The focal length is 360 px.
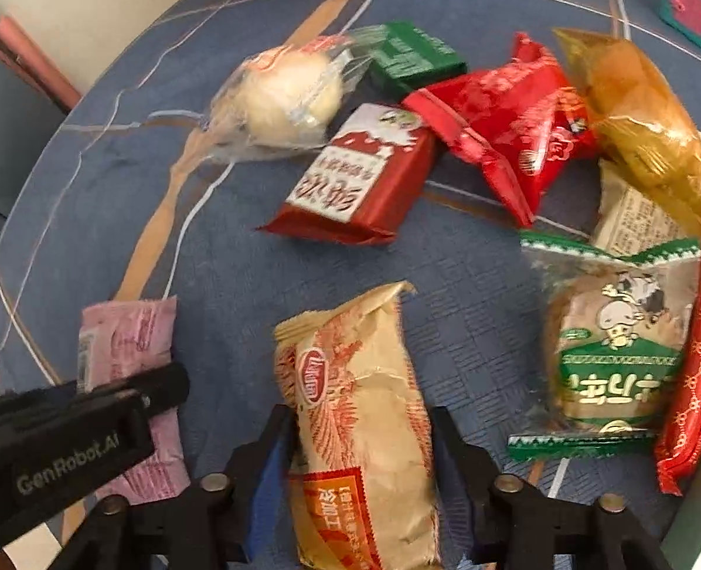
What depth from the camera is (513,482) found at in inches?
2.65

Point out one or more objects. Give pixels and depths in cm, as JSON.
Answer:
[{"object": "green-and-white packet", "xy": [614, 350], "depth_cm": 8.5}, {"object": "tan snack bag", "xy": [361, 435], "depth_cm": 8.9}, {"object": "wrapped round bun", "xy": [287, 97], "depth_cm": 15.1}, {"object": "dark red packet", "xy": [358, 182], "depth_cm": 13.8}]

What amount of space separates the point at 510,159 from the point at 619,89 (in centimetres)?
6.0

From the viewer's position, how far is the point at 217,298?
16.4 centimetres

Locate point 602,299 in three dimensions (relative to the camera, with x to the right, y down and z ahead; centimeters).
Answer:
(7.3, 0.2, 8.7)

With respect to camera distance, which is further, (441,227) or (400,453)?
(441,227)

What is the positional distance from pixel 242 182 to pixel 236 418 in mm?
122

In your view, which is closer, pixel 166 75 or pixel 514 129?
pixel 514 129

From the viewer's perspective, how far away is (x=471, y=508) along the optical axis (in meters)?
0.064

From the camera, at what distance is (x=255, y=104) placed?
0.494ft

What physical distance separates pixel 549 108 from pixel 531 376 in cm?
10.1

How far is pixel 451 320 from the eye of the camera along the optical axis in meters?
0.133

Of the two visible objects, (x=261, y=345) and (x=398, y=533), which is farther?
(x=261, y=345)

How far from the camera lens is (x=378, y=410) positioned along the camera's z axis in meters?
0.091

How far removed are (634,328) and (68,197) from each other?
40.8 cm

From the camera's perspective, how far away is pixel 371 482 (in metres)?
0.084

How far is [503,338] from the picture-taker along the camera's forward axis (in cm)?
12.6

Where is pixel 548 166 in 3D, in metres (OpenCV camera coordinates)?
(0.076, -0.047, 0.120)
